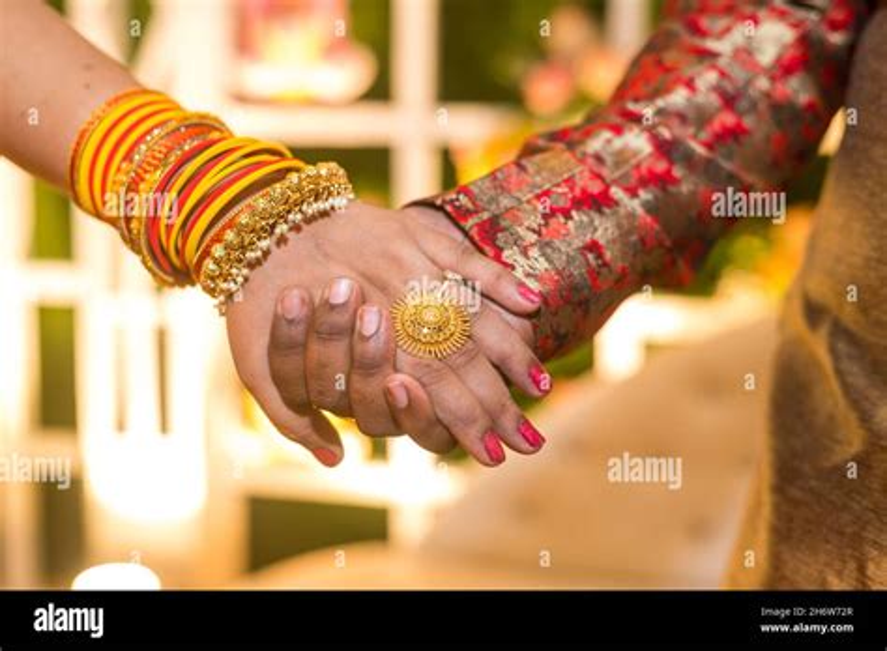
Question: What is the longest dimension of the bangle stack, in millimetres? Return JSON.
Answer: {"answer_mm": 133}

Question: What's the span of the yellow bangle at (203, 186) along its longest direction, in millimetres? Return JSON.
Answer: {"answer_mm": 61}

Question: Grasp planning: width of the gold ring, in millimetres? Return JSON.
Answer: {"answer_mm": 40}

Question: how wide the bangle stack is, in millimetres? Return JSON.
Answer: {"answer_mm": 84}

